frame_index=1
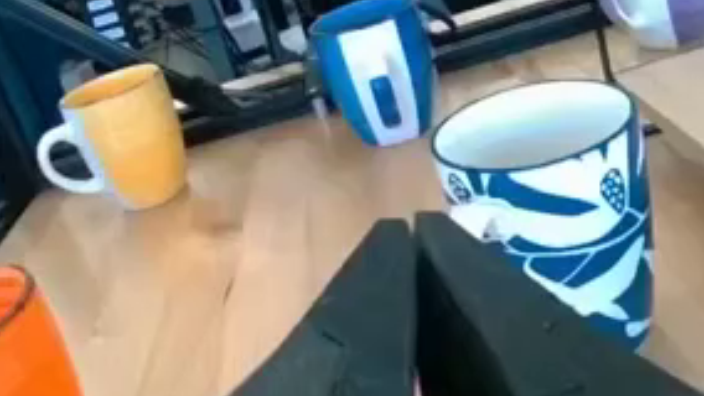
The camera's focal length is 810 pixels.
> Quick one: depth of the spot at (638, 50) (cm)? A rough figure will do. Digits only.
66
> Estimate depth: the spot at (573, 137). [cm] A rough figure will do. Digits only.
35
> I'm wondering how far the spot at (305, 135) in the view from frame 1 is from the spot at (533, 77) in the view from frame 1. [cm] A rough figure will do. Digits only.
20
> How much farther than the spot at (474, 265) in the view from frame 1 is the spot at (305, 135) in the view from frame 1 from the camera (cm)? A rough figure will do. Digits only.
61
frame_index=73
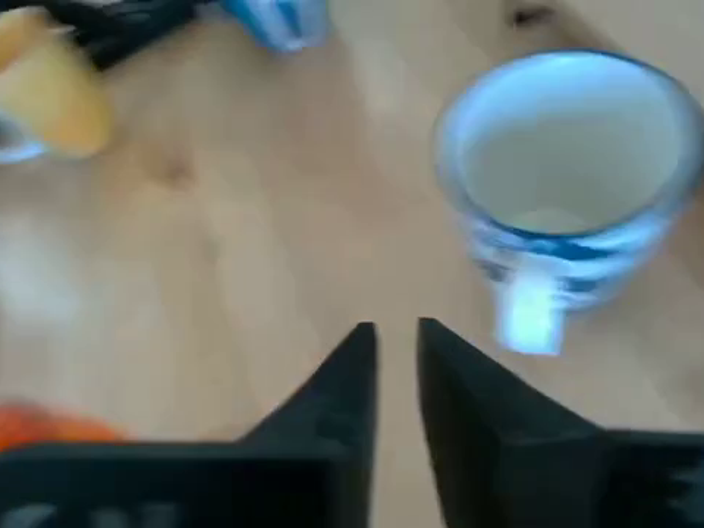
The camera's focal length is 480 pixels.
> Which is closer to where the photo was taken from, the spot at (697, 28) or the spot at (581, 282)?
spot at (581, 282)
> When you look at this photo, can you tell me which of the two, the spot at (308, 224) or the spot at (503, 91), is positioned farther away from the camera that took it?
spot at (308, 224)
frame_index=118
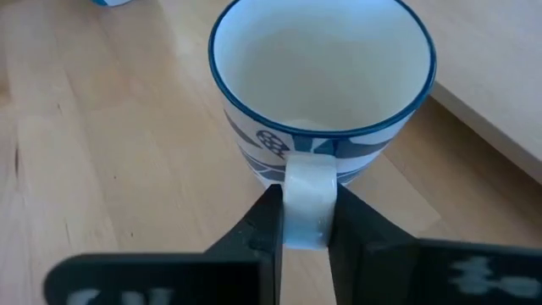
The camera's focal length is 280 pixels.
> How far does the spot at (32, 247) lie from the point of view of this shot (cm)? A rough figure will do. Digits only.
18
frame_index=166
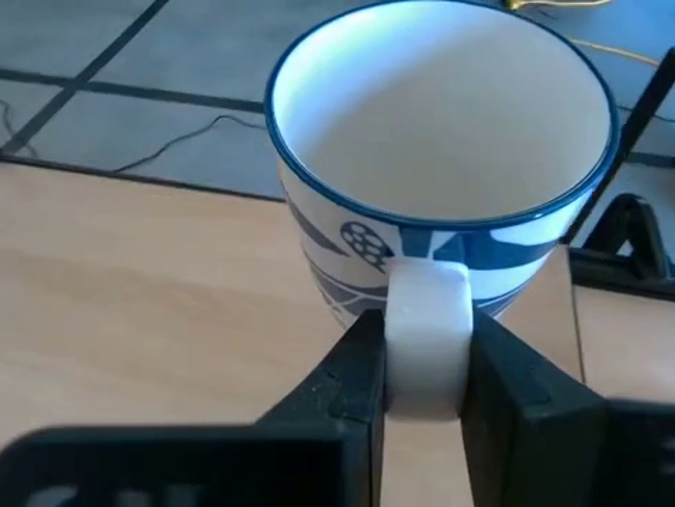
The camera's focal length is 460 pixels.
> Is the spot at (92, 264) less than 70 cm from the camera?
yep
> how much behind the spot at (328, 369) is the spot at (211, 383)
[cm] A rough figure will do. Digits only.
16
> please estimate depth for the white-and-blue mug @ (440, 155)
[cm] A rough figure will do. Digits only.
15
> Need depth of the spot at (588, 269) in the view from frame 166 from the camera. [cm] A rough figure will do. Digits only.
31
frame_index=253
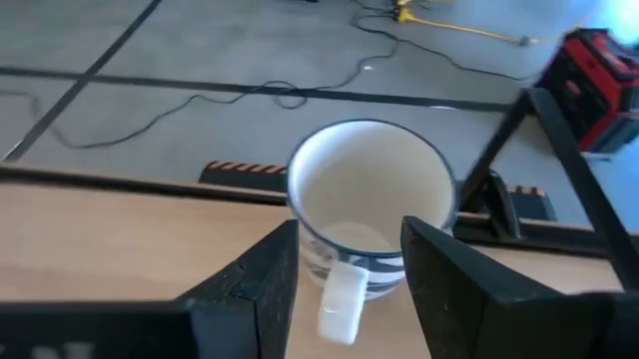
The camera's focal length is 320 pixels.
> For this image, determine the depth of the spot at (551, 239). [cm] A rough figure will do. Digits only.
29
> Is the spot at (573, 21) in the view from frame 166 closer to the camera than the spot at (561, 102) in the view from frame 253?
nope
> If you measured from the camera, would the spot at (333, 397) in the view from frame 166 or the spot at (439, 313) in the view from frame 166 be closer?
spot at (333, 397) in the view from frame 166
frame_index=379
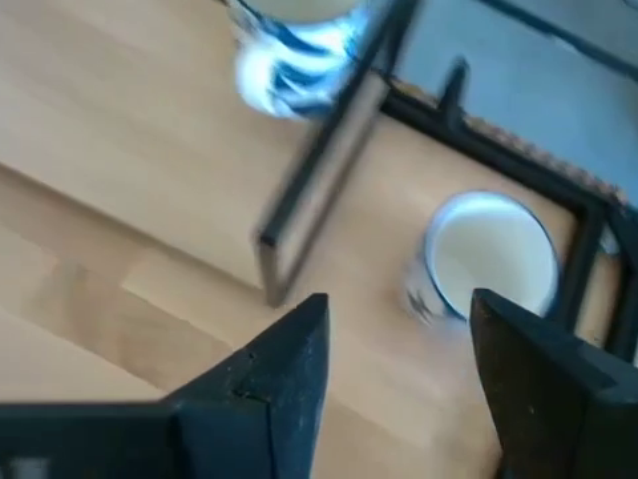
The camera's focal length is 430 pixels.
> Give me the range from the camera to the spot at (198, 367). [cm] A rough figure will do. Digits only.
32
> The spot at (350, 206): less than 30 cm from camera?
nope
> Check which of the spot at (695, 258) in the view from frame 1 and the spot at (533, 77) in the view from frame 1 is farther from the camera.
spot at (533, 77) in the view from frame 1
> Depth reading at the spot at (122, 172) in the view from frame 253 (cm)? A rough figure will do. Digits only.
139
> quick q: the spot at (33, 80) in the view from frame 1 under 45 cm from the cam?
nope
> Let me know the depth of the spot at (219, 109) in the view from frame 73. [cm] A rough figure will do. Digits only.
40
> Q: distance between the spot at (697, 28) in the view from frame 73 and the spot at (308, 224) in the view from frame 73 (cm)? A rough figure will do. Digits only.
24
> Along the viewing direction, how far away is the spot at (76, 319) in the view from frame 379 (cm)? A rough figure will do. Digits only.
32
